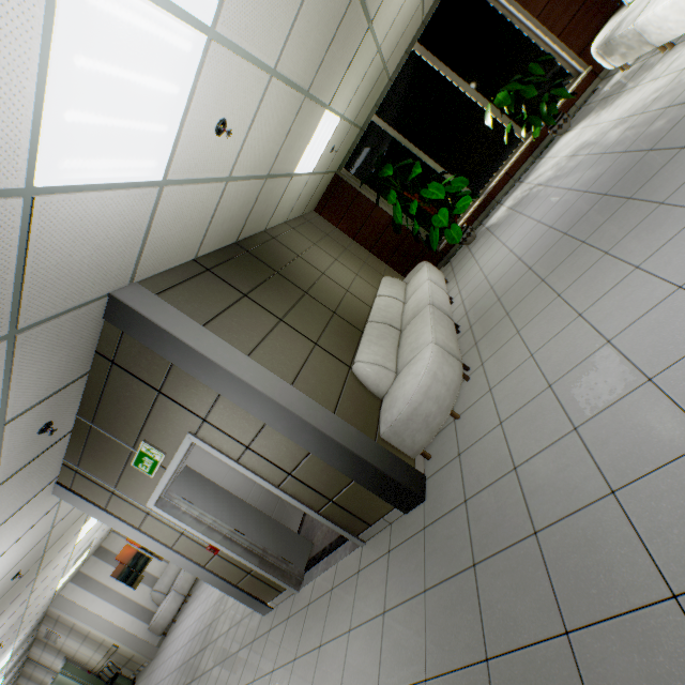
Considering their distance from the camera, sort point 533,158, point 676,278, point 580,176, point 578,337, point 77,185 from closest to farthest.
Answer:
point 77,185 < point 676,278 < point 578,337 < point 580,176 < point 533,158

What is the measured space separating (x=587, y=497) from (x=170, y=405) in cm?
335

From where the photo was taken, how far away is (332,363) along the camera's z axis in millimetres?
3979

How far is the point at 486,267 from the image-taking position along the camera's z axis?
5.54 meters

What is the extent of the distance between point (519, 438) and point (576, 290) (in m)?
1.51

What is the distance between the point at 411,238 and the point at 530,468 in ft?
21.8

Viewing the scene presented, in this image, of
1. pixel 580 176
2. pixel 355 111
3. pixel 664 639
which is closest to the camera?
pixel 664 639

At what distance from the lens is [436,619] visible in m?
2.28

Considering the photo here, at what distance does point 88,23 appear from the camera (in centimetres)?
145

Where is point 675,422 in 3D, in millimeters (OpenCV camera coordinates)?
(1691, 404, 1737)

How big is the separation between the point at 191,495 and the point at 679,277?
5.26 m

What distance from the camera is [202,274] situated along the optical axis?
12.5ft

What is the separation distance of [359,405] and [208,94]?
2.95 meters

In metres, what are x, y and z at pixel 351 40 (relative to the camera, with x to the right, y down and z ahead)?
(0.11, -3.53, 4.00)

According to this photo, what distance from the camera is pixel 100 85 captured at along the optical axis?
65.6 inches

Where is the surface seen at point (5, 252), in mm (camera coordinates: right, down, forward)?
(-1739, -467, 1770)

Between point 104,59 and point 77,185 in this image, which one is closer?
point 104,59

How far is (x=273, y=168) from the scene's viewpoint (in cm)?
431

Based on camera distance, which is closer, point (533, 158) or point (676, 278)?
point (676, 278)

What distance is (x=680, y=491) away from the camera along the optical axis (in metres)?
1.55

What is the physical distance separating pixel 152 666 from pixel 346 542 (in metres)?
10.00

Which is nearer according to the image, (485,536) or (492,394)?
(485,536)

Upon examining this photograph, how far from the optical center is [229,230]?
14.1 ft
